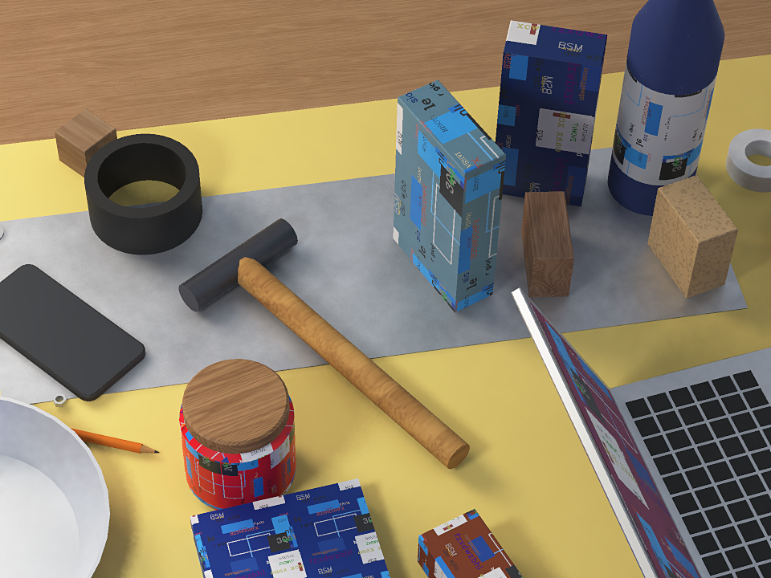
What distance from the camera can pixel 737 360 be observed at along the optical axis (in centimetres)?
157.0

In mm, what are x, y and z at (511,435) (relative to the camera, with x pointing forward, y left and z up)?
(1533, -102, -118)

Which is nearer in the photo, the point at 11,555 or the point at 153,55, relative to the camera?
the point at 11,555

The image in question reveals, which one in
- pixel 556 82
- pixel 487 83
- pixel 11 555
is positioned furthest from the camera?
pixel 487 83

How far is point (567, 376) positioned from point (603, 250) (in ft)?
1.00

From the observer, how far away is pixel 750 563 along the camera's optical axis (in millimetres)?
1446

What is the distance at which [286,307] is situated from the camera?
158.0 centimetres

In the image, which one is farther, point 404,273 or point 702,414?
point 404,273

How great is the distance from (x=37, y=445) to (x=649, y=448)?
1.581ft

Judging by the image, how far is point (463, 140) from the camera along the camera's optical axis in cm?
149.7

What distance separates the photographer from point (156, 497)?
1490 millimetres

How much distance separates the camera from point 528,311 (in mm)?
1393

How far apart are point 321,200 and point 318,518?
0.34m

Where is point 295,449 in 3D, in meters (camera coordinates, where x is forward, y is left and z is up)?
(1.521, 0.071, -0.128)

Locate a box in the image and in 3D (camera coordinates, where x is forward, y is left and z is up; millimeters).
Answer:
[691, 236], at (1575, -253, 43)

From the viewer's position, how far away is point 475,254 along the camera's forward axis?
1.56 metres

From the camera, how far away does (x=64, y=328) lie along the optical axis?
1.58 metres

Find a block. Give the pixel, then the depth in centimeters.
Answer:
(547, 244), 159.1 centimeters

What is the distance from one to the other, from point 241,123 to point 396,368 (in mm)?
312
